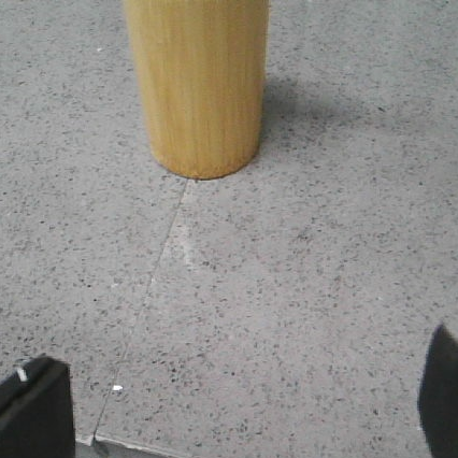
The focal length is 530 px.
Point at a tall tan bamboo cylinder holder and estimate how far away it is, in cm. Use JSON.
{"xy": [197, 48], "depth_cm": 27.6}
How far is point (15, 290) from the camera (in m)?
0.313
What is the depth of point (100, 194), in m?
0.354
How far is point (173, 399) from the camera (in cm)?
27.6
